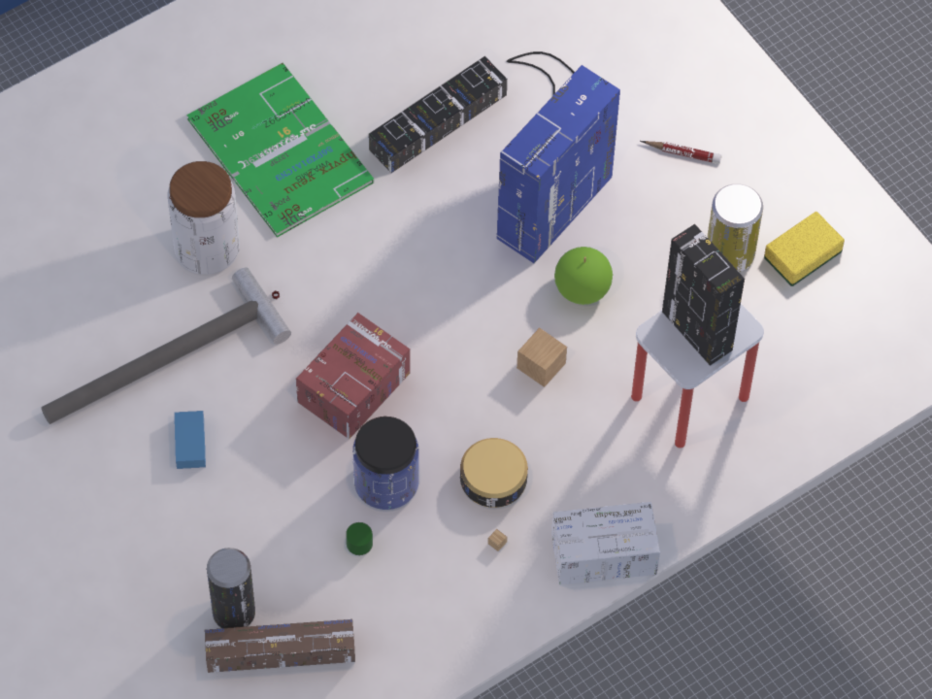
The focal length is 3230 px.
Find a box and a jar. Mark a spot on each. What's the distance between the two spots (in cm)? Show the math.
Box: pixel (280, 646), depth ≈ 391.8 cm
Jar: pixel (203, 217), depth ≈ 409.6 cm
Gap across the image ≈ 53.7 cm
Depth gap = 409.6 − 391.8 = 17.8 cm
Total distance = √(gap across the image² + depth gap²) = √(53.7² + 17.8²) = 56.6 cm
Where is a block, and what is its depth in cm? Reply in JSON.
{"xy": [497, 540], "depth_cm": 401.4}
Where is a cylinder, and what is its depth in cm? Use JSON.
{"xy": [359, 538], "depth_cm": 400.2}
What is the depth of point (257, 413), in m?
4.117
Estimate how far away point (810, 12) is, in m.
5.348
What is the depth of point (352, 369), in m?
4.076
